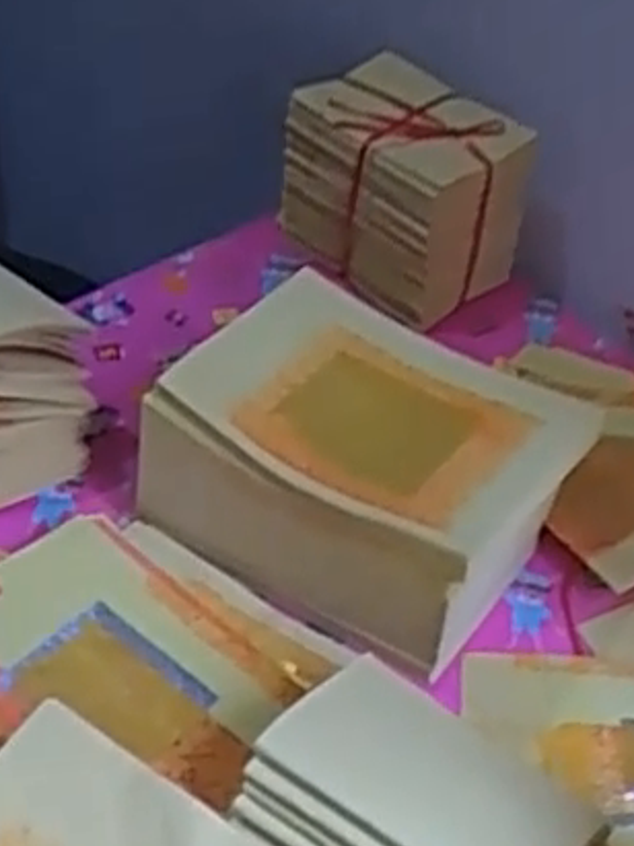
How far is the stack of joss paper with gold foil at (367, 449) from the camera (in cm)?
84.8
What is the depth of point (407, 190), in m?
1.004
